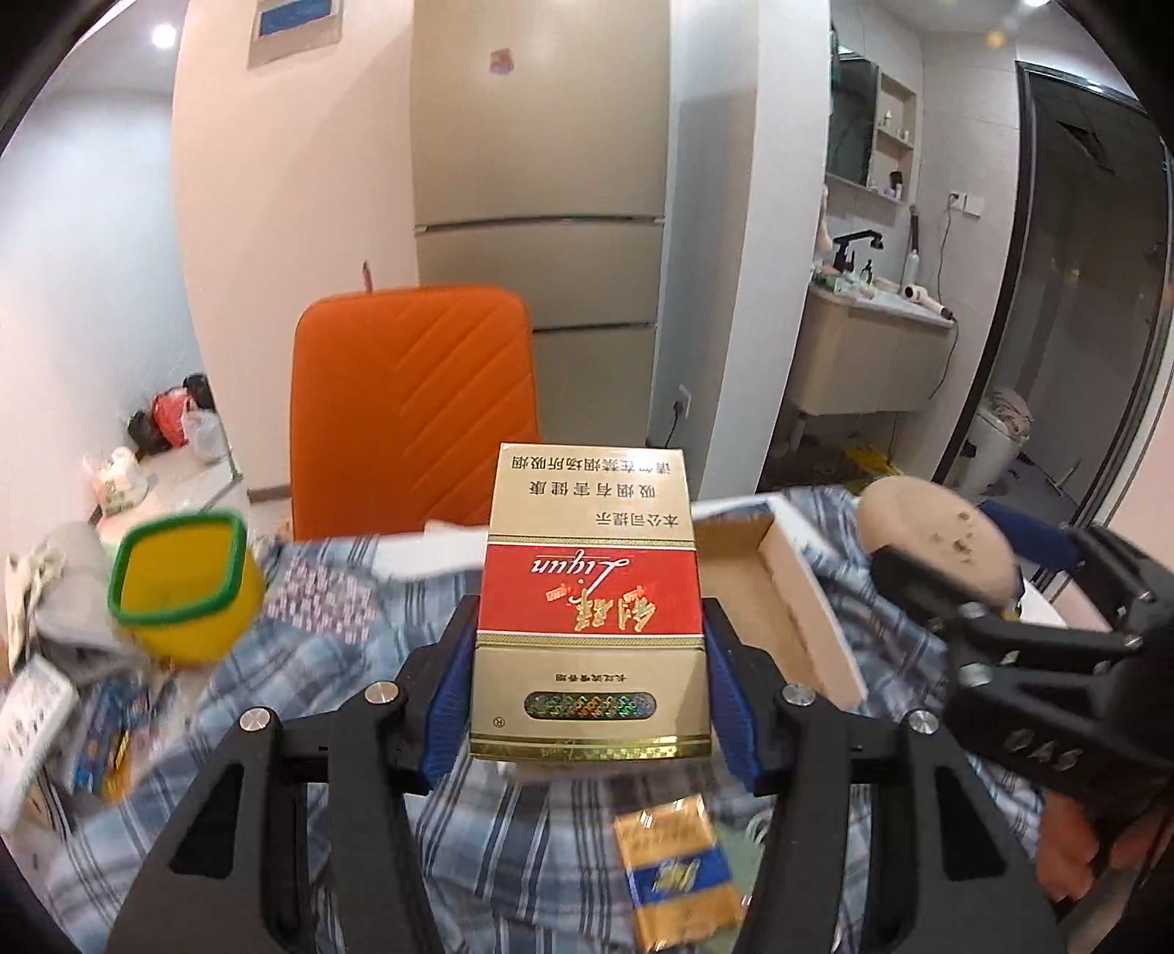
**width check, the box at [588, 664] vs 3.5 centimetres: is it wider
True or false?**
true

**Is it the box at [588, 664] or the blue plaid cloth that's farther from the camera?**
the blue plaid cloth

